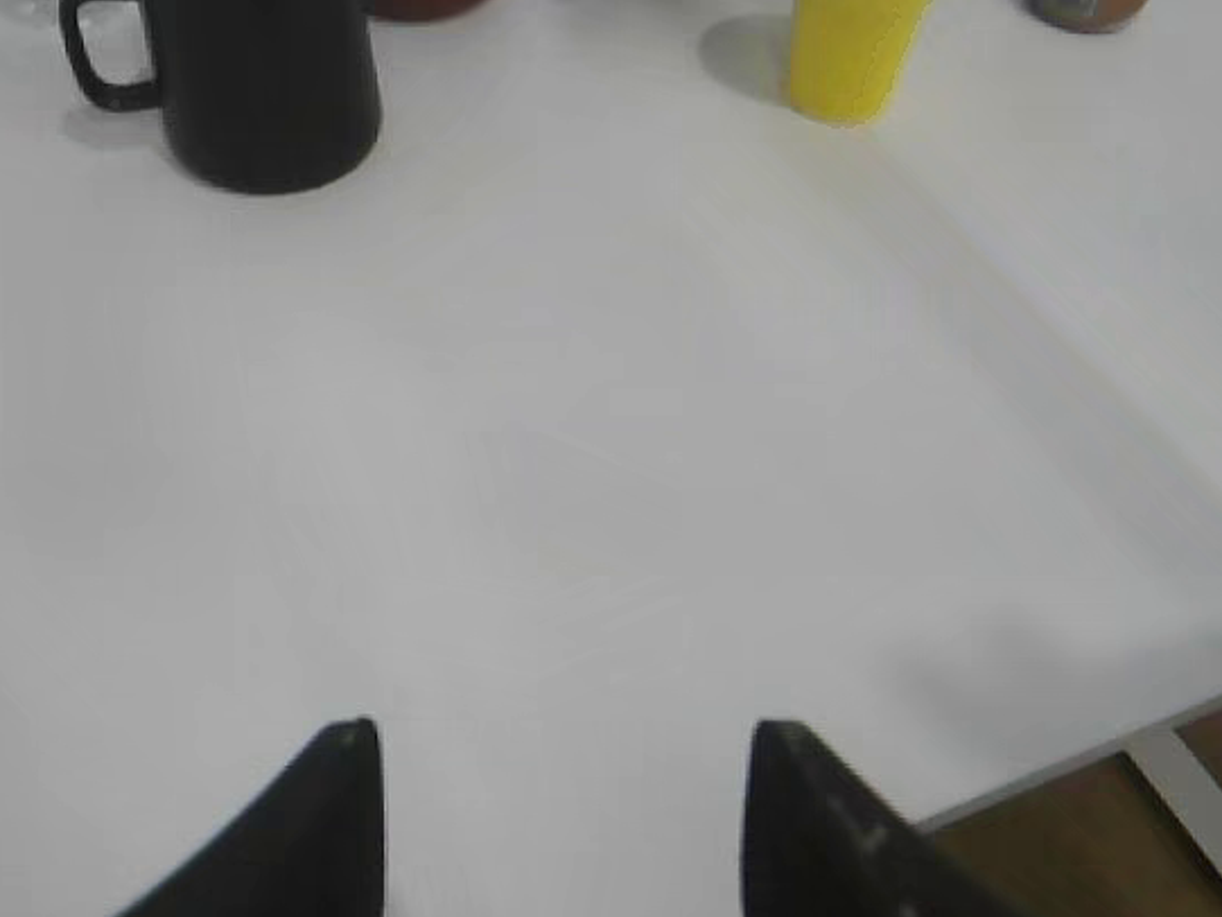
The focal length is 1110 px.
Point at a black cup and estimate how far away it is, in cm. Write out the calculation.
Location: (269, 91)
Opposite edges: (86, 97), (378, 97)
Apparent size = 378 - 86 = 292 px
Real size ≈ 11.5 cm
Distance = focal length * real size / apparent size = 1110 * 11.5 / 292 = 43.7 cm
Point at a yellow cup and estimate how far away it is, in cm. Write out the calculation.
Location: (854, 57)
Opposite edges: (789, 62), (906, 62)
Apparent size = 906 - 789 = 117 px
Real size ≈ 4.8 cm
Distance = focal length * real size / apparent size = 1110 * 4.8 / 117 = 45.5 cm
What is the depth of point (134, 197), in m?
0.46
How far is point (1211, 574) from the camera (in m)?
0.34
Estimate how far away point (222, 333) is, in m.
0.40
